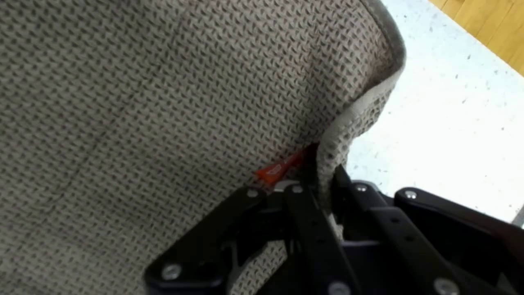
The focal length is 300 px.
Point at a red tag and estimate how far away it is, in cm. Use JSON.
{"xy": [272, 173], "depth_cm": 16.8}
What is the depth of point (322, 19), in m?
0.157
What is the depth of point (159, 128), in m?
0.159
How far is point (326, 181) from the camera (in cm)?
14.7
